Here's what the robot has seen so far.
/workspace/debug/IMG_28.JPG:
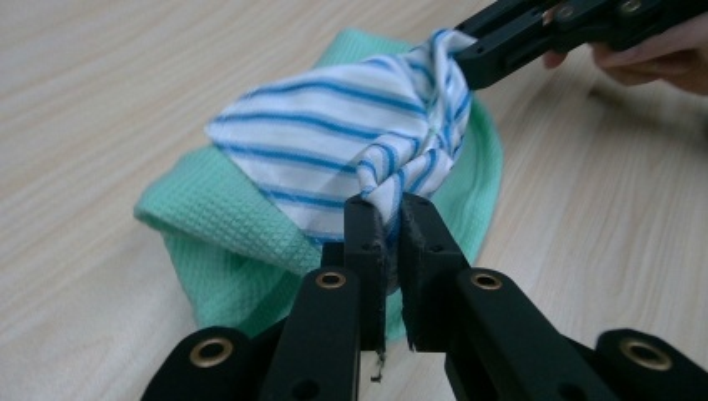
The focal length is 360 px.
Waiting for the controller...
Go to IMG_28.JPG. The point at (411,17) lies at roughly 0.269 m from the camera.
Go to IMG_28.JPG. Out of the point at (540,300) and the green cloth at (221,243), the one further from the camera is the point at (540,300).
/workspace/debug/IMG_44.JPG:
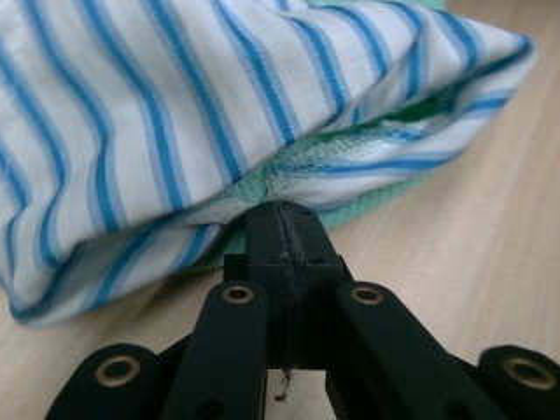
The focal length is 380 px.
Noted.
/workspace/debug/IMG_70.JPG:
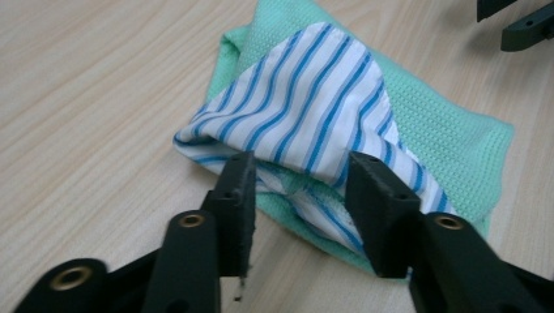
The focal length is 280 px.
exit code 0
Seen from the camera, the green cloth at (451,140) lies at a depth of 0.136 m.
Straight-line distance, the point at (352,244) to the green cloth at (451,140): 0.078 m.
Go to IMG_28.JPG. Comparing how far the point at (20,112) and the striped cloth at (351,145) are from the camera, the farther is the point at (20,112).
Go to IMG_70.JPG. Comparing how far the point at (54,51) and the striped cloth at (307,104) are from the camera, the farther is the point at (54,51).
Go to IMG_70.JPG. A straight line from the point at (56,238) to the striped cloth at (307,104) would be 0.136 m long.
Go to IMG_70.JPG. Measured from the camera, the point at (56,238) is 0.136 m away.
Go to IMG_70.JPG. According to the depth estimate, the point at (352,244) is 0.101 m from the camera.
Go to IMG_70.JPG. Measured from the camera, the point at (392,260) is 0.073 m away.
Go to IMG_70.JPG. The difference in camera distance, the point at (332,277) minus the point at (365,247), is 0.053 m.
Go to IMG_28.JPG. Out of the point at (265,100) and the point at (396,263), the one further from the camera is the point at (265,100).
